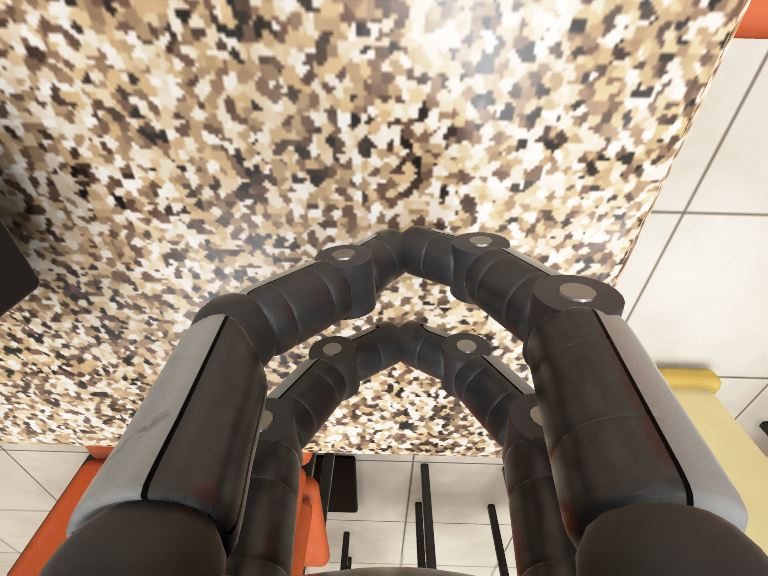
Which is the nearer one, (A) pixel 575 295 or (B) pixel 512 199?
(A) pixel 575 295

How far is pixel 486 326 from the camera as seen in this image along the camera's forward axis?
19.9 centimetres

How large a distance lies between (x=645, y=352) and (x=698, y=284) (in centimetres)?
132.1

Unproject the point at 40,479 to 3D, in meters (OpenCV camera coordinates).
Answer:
(-1.648, 0.919, 1.816)

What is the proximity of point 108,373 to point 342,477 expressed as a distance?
1.668m

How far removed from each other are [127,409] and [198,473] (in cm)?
25.2

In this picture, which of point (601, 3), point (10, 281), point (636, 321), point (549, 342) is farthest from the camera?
point (636, 321)

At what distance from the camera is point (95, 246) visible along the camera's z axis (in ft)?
0.571

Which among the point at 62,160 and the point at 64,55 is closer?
the point at 64,55

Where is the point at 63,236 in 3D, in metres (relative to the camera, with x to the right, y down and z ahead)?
(-0.145, -0.023, 0.171)

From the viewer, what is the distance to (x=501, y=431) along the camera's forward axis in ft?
0.335

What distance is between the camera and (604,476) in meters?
0.045

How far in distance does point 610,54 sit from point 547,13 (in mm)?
26

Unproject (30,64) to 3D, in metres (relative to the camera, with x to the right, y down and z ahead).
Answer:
(-0.122, -0.077, 0.131)

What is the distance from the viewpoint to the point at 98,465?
711 mm

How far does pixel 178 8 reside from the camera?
0.397 feet

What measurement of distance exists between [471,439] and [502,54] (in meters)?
0.227

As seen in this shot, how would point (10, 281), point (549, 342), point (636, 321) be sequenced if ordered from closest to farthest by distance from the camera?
point (549, 342)
point (10, 281)
point (636, 321)

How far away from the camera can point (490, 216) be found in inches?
6.36

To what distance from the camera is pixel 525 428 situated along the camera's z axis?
0.094 metres

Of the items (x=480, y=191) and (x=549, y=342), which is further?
(x=480, y=191)

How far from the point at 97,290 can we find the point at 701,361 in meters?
1.624

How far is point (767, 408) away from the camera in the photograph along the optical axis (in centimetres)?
139.6
